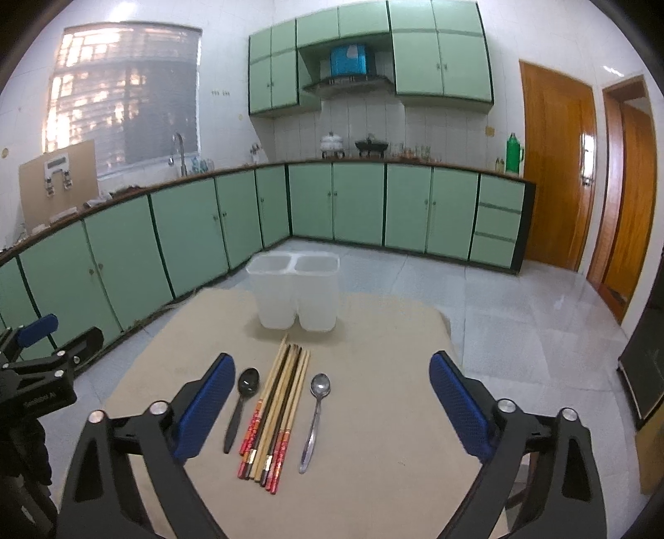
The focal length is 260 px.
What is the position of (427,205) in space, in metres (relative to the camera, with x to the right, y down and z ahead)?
(0.739, -0.602, 1.820)

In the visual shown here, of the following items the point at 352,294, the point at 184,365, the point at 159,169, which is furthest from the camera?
the point at 159,169

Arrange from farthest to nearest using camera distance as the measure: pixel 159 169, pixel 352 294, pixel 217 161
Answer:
pixel 217 161 → pixel 159 169 → pixel 352 294

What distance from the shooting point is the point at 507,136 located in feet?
5.37

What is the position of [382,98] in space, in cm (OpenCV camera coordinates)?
(50.1, -182.3, 199.7)

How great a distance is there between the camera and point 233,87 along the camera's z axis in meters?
1.89

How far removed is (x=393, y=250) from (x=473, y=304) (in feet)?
2.99

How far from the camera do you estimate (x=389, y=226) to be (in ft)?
6.72

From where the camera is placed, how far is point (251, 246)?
6.564 ft

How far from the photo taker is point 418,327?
450mm

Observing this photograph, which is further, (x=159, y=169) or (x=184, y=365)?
(x=159, y=169)

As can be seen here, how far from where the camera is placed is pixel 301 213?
2380 mm

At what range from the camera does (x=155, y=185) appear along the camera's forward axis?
1154mm

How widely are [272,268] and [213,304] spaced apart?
20.1cm

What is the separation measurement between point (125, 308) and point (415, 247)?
2141mm

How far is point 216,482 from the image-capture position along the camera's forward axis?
0.655ft

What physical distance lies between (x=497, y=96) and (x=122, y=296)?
3274 mm

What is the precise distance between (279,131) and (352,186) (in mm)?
1414

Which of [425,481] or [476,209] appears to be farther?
[476,209]

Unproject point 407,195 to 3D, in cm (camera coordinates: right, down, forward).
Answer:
(59.3, -68.2, 185.6)

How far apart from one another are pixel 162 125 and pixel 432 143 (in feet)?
7.86

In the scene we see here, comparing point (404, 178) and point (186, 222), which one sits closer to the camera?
point (186, 222)

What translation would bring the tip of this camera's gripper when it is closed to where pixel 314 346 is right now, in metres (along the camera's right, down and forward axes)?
(-0.031, 0.072, 0.290)

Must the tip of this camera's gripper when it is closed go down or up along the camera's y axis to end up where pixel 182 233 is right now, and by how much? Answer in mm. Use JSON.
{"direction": "up", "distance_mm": 344}

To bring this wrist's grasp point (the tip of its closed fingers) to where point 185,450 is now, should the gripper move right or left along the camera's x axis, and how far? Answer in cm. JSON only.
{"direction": "left", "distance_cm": 5.0}

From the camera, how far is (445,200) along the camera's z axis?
173.6cm

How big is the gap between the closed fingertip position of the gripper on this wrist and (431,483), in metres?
0.22
